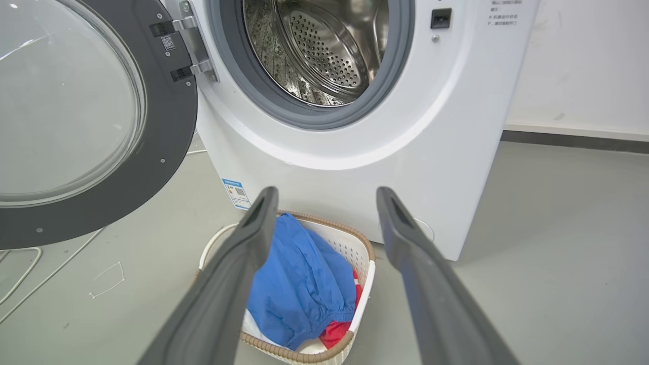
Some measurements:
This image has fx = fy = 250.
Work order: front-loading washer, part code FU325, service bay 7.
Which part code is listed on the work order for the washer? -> FU325
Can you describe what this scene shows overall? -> A white front-loading appliance stands on a grey floor with its round door swung wide open. In front of it is a basket holding blue and red fabric, and two dark gripper fingers reach in from the bottom of the view.
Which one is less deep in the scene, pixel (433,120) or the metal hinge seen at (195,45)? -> pixel (433,120)
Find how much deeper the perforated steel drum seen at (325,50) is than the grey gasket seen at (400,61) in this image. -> 40.0 centimeters
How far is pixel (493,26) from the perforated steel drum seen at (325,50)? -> 55.4 centimeters
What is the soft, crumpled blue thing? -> It is a piece of blue fabric, likely a garment.
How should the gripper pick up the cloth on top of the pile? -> Pinch a raised fold and lift gently.
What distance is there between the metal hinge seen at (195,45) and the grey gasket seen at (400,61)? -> 36.7 centimeters
